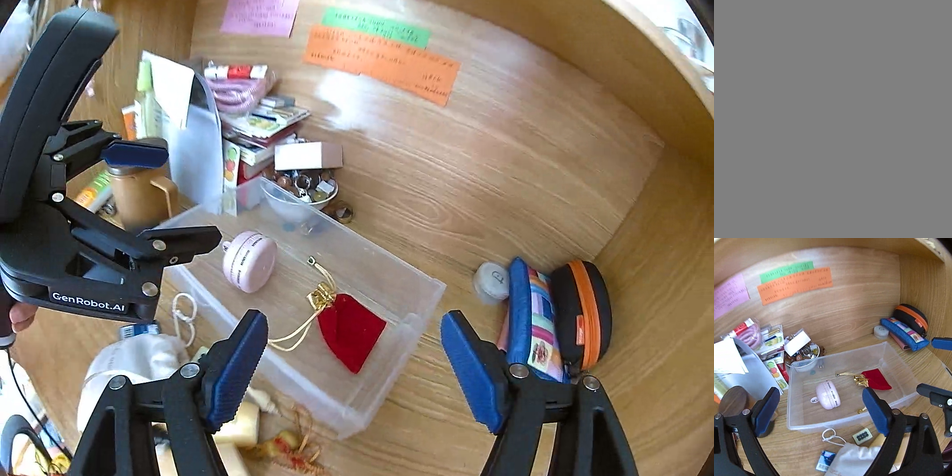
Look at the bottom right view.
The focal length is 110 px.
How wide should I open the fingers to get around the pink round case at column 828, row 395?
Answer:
Something like 4.0 centimetres.
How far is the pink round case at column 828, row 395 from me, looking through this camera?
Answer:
20.7 centimetres, roughly.
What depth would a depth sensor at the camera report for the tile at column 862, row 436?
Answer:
It's roughly 16.9 centimetres from the lens.
